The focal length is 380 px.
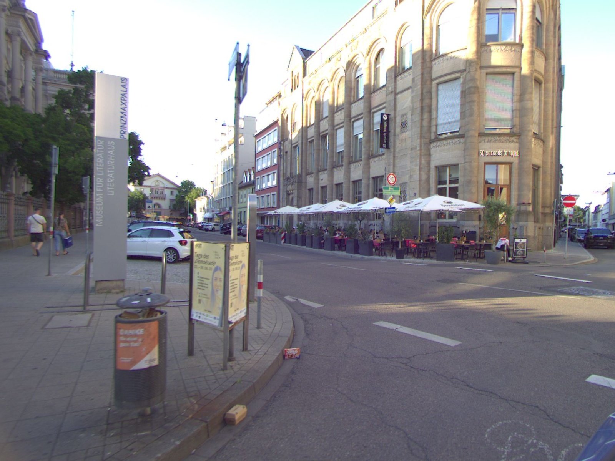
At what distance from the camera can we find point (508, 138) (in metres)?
23.4

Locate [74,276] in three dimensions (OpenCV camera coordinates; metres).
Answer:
(-5.79, 1.09, 9.63)

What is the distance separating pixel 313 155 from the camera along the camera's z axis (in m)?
44.6

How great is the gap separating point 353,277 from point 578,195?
14.8m

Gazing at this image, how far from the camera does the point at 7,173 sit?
31024 mm

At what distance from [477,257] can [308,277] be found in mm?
10659

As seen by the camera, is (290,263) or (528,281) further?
(290,263)

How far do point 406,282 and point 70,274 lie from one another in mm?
8519

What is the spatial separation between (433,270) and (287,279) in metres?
4.71

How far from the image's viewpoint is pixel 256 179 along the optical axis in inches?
2479

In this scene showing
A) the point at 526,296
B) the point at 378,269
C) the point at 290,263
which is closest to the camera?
the point at 526,296

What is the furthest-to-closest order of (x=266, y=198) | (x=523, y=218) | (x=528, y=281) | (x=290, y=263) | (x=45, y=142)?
(x=266, y=198), (x=45, y=142), (x=523, y=218), (x=290, y=263), (x=528, y=281)

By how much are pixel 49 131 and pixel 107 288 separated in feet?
73.2

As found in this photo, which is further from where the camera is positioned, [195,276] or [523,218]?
[523,218]

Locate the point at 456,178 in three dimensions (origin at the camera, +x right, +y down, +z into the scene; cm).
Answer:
(1010, -339, 2558)

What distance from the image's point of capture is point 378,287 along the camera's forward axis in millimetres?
9344

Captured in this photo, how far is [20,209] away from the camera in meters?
19.0

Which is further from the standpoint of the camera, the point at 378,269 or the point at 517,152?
the point at 517,152

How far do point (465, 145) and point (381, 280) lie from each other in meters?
17.1

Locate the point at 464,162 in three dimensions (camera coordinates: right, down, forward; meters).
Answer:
(10.08, -4.17, 24.14)

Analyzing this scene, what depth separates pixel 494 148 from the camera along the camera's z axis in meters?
23.4

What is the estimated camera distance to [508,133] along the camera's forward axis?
2336 cm

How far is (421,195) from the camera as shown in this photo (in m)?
22.9
